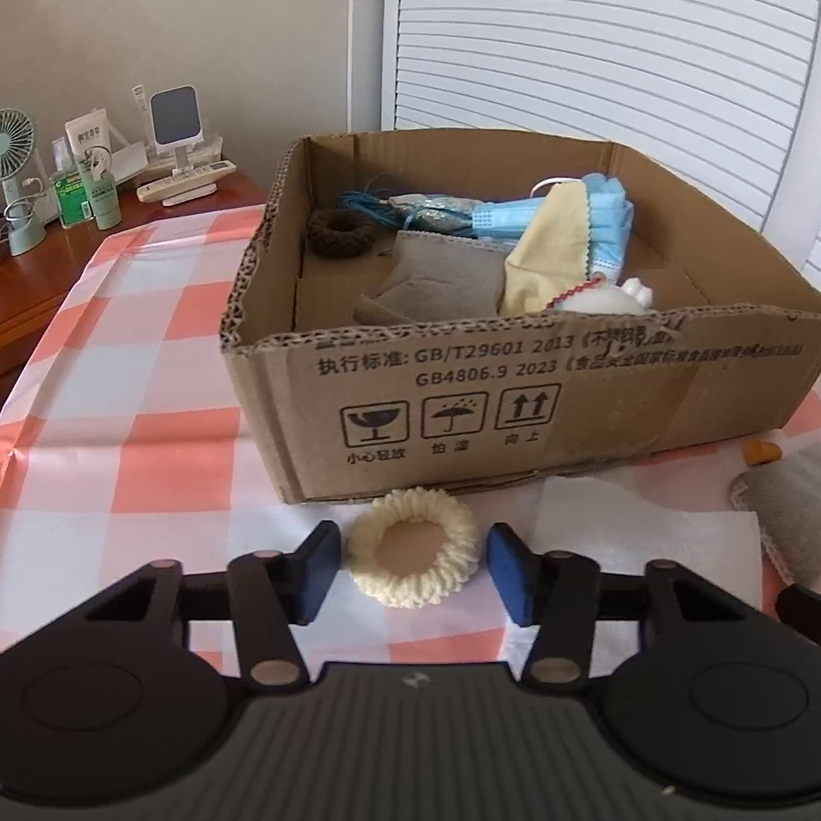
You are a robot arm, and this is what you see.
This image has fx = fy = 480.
In the image, should the cream fuzzy scrunchie move up or down to reach the cardboard box seen at (x=351, y=410)?
[A] up
[B] down
Answer: A
Is the cream fuzzy scrunchie too wide for the fingers, given they open to 0.054 m?
[A] Yes
[B] No
Answer: B
